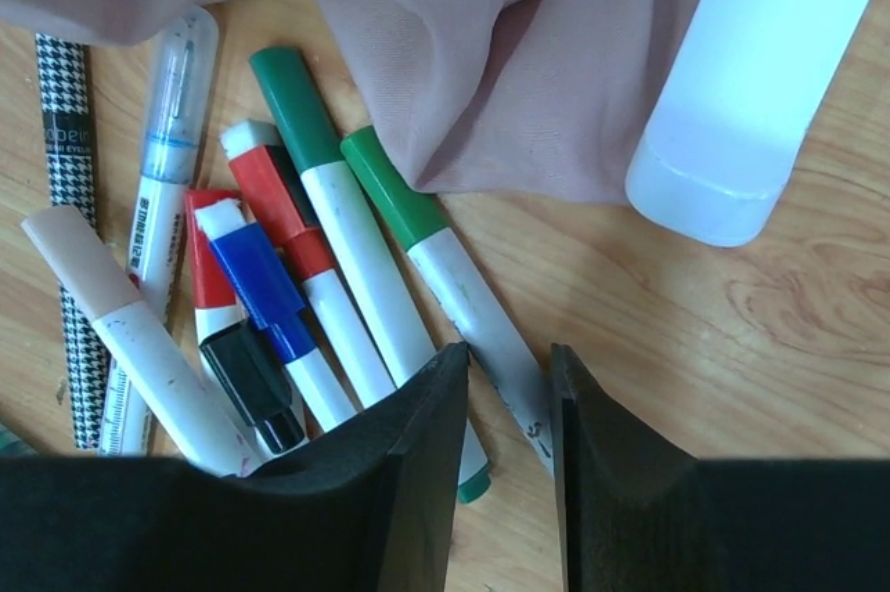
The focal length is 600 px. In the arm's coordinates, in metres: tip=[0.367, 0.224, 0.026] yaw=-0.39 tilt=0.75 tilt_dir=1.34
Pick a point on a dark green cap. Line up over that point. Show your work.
Dark green cap: pixel (409, 208)
Going straight down, the gripper lands at: (507, 358)
Offset right in the image ≈ -0.023 m
Offset up in the image ≈ 0.037 m
Image right, in the arm's axes = (cos(yaw), sin(yaw)) = (cos(-0.39), sin(-0.39)) = (0.925, -0.380)
Image up, in the arm's axes = (-sin(yaw), cos(yaw)) = (0.380, 0.925)
Move = offset right × image right + offset up × image up = -0.023 × (0.925, -0.380) + 0.037 × (0.380, 0.925) = (-0.007, 0.043) m
Target = tip + move = (0.367, 0.224) + (-0.007, 0.043) = (0.360, 0.267) m
Distance to move = √((-0.007)² + 0.043²) = 0.044 m
Lined up to begin with (within 0.02 m)? 0.044 ≥ 0.02, so no
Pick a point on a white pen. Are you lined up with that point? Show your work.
White pen: pixel (184, 47)
Going straight down, the gripper lands at: (507, 358)
Offset right in the image ≈ -0.080 m
Offset up in the image ≈ 0.077 m
Image right, in the arm's axes = (cos(yaw), sin(yaw)) = (cos(-0.39), sin(-0.39)) = (0.925, -0.380)
Image up, in the arm's axes = (-sin(yaw), cos(yaw)) = (0.380, 0.925)
Move = offset right × image right + offset up × image up = -0.080 × (0.925, -0.380) + 0.077 × (0.380, 0.925) = (-0.045, 0.102) m
Target = tip + move = (0.367, 0.224) + (-0.045, 0.102) = (0.322, 0.326) m
Distance to move = √((-0.045)² + 0.102²) = 0.111 m
Lined up (within 0.02 m)? 0.111 ≥ 0.02, so no
